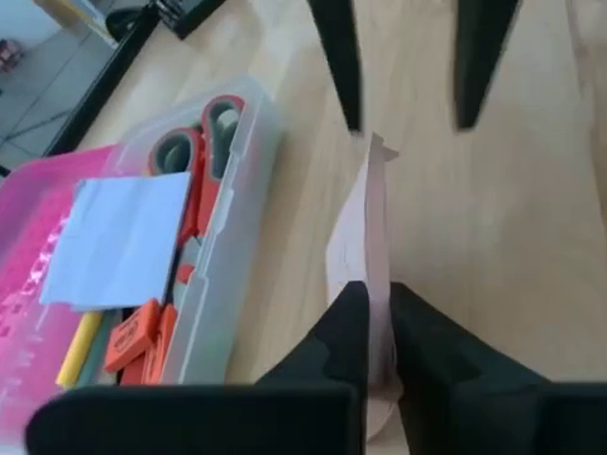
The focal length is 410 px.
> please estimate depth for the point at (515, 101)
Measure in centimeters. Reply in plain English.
The point at (515, 101) sits 18.2 centimeters from the camera.
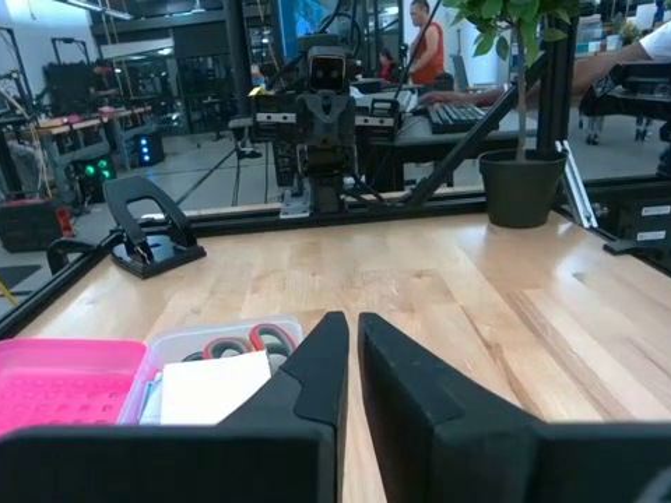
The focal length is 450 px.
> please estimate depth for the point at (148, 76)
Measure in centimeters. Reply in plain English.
The point at (148, 76) sits 467.2 centimeters from the camera.
